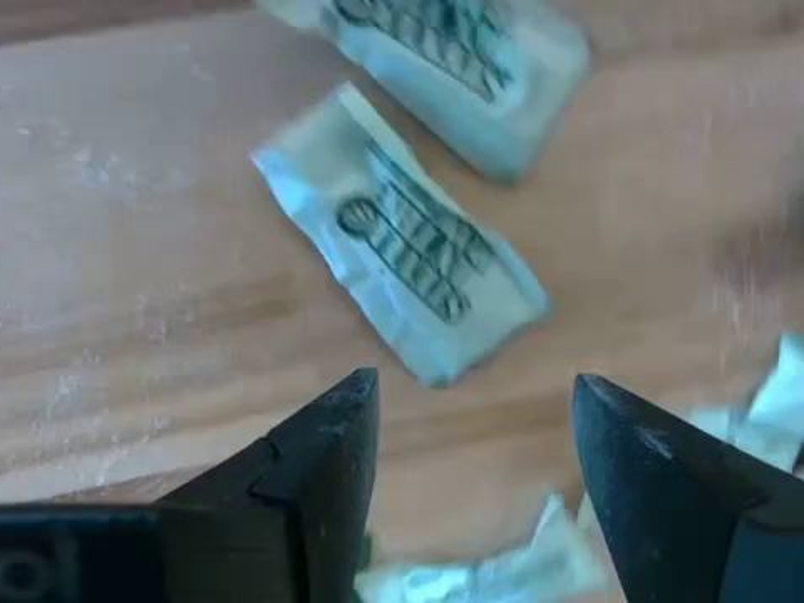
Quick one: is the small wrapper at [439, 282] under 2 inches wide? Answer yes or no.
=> yes
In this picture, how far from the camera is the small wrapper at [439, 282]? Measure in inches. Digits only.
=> 4.4
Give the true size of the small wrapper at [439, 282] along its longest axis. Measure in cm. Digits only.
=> 6.1
